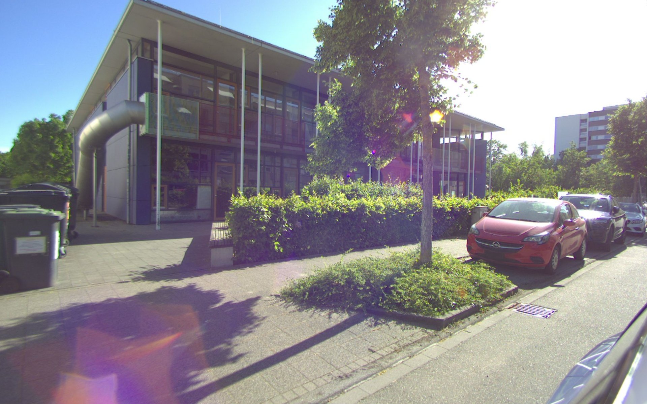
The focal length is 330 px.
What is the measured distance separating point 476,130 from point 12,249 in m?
27.7

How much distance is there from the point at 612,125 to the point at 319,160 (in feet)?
75.4

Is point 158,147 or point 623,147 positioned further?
point 623,147

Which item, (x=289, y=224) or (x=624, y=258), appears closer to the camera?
(x=289, y=224)

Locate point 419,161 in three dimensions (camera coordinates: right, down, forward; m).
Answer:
(6.37, -2.22, 21.17)

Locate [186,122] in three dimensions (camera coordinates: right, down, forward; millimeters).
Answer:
(-4917, -2716, 12381)

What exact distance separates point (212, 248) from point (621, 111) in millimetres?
25302

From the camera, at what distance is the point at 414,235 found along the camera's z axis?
33.3ft

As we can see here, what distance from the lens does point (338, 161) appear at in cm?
636

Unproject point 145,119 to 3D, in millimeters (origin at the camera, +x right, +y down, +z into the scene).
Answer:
(-6030, -2619, 11579)

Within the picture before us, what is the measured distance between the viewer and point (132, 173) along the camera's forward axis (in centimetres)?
1274

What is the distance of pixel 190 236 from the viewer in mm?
9978

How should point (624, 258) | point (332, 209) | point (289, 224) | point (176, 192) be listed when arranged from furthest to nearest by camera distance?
point (176, 192) → point (624, 258) → point (332, 209) → point (289, 224)

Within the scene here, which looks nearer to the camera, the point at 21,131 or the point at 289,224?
the point at 289,224

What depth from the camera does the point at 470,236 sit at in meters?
7.43

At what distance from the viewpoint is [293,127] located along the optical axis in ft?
50.9

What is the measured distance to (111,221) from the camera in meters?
13.2

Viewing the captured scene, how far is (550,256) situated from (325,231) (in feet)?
14.8

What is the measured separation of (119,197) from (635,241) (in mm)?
20607

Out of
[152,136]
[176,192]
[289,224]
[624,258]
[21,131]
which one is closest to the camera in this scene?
[289,224]

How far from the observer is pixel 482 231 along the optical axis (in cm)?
716

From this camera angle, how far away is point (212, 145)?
1437cm

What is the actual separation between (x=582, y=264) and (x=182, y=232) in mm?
10819
